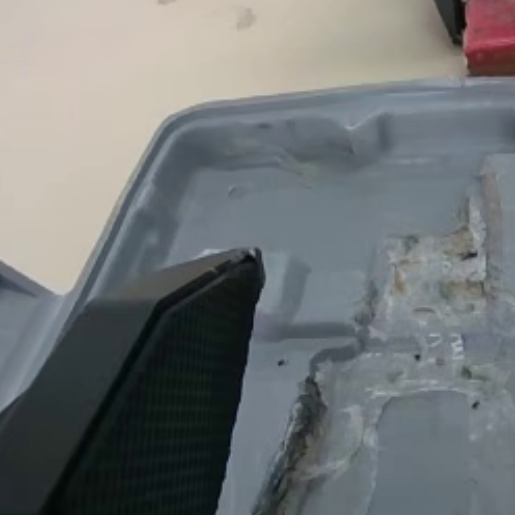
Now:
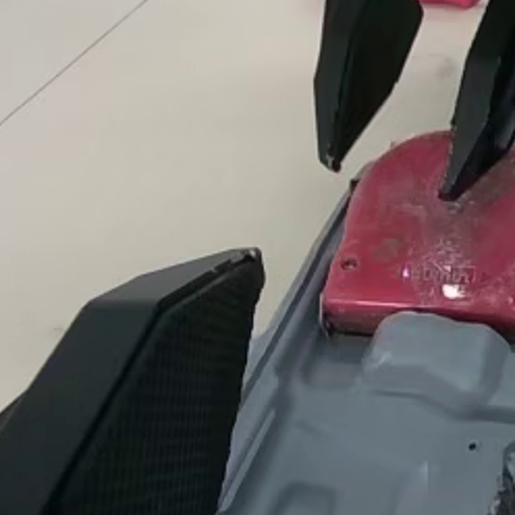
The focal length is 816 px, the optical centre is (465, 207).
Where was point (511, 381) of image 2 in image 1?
[311, 298]
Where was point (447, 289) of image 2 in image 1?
moved
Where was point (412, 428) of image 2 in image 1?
hidden
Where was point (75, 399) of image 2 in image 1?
on the gripper
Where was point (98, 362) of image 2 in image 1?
on the gripper
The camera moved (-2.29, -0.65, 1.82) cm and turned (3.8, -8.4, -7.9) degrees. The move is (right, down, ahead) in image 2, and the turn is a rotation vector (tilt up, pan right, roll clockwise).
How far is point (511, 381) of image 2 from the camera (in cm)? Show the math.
In image 1: (311, 298)
Lens distortion: small
Without the rotation = (311, 298) rotated by (-3.8, 8.4, 7.9) degrees = (417, 337)
Shift in x = 417 − 511 = -94 px
Pixels from centre = 417 − 465 = -48 px
Depth = (focal length × move right − pixels from centre × move ahead) / shift = (816 × (-2.29) − (-48) × 1.82) / (-94) = (-1868.64 − (-87.36)) / (-94) = -1781.28 / (-94) = 18.9 cm
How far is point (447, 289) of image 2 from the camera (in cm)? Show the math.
In image 1: it moved, so can't triangulate
Estimated depth ≈ 19.8 cm
